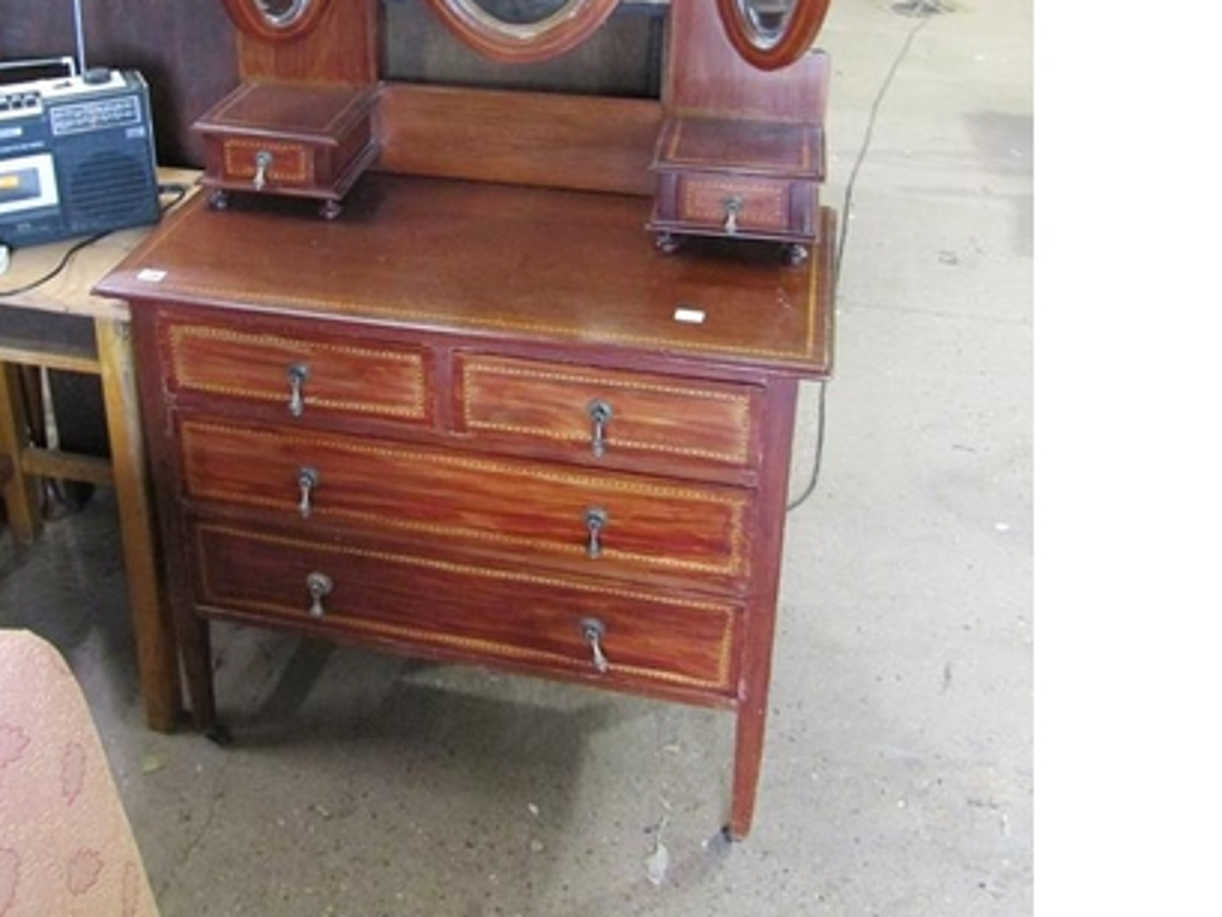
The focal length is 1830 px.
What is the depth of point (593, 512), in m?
2.35
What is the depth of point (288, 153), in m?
2.52
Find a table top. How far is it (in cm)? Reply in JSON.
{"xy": [494, 270], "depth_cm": 241.7}
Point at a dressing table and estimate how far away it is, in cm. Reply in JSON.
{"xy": [503, 231], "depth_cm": 252.1}
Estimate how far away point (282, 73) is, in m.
2.69
